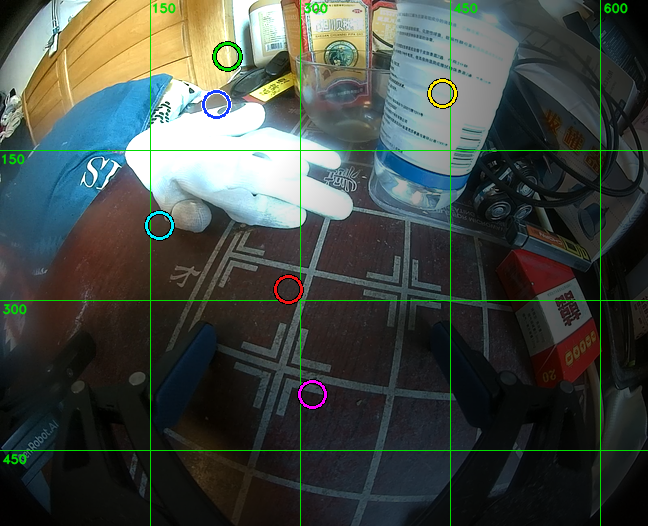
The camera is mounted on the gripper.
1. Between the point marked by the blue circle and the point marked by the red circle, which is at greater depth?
point marked by the blue circle
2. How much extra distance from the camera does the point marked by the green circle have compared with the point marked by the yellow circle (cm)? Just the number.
36.0
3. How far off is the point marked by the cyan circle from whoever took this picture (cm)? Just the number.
18.0
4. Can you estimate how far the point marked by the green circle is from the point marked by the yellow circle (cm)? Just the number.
64.4
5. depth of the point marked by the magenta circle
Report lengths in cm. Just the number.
11.1
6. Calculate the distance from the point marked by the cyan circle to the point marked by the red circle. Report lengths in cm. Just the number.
13.2
